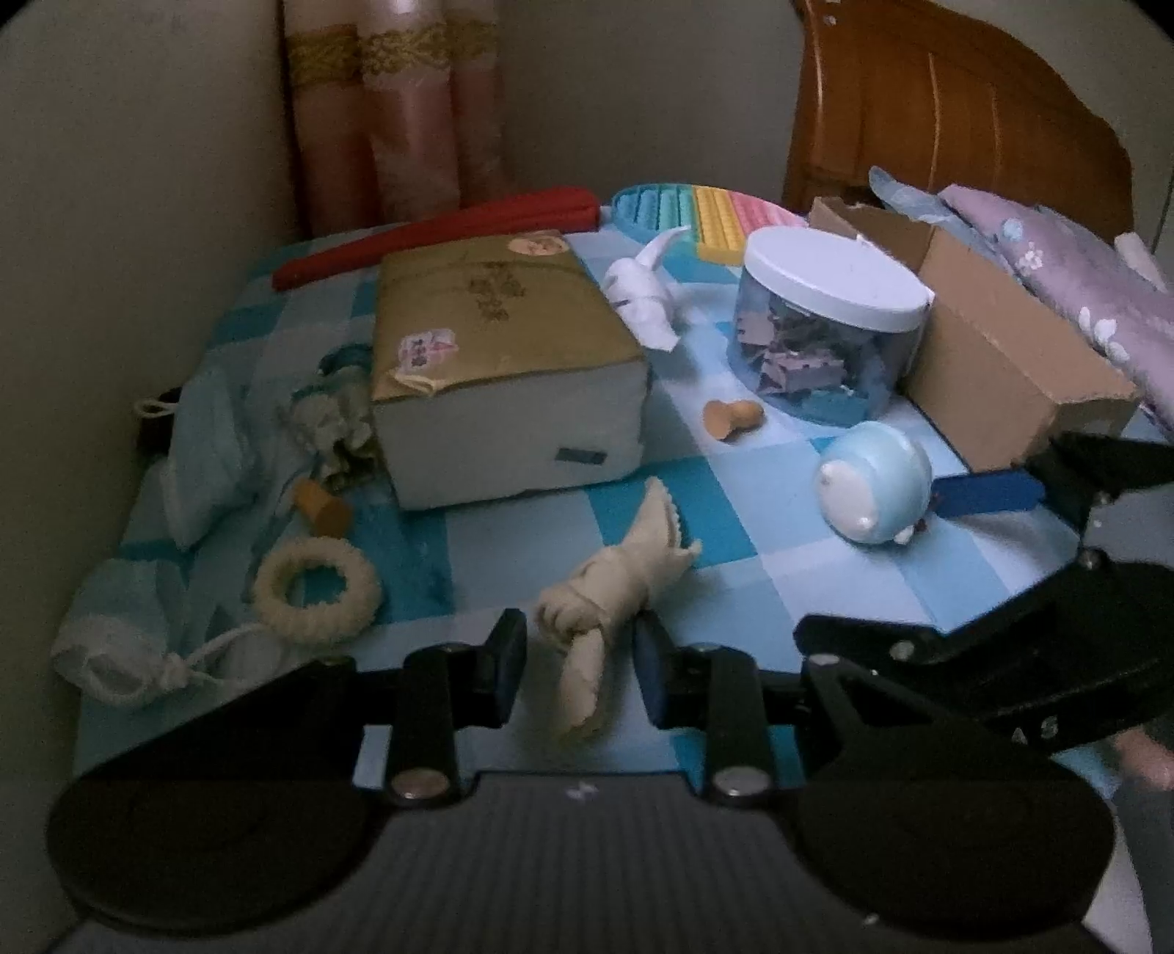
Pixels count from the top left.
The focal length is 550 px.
(1) Measured from the camera, what are the coordinates of the toy along x right, y down, z forward? Please use inches.
Solution: (4.0, 0.0, 6.8)
(2) Tell me the coordinates of the gold tissue pack in the camera's frame of reference, where the axes are x right, y down, z forward, in inches.
Solution: (-1.0, -1.6, 6.7)
